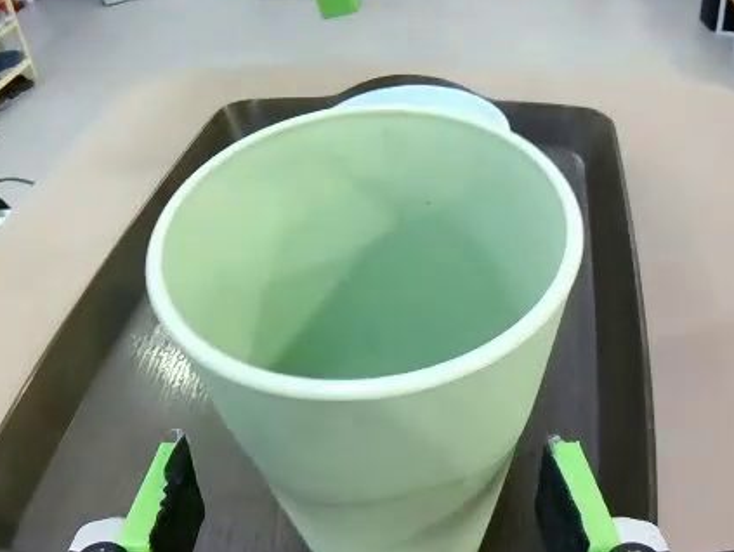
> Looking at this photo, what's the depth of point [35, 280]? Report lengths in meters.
0.382 meters.
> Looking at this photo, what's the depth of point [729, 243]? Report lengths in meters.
0.337 meters.
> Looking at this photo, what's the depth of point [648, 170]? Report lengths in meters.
0.394 meters.
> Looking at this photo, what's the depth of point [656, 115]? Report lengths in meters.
0.445 meters.
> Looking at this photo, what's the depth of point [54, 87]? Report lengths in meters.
2.824 meters.
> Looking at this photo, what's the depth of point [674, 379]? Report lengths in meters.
0.277 meters.
